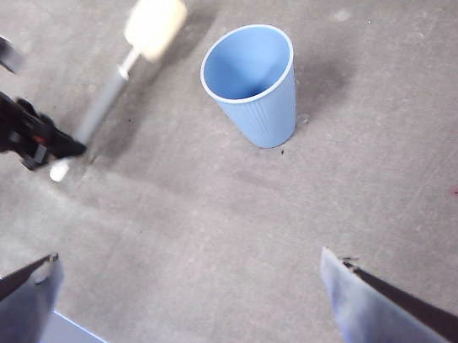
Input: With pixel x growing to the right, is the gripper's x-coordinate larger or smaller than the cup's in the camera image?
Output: Smaller
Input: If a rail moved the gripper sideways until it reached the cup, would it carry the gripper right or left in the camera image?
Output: Right
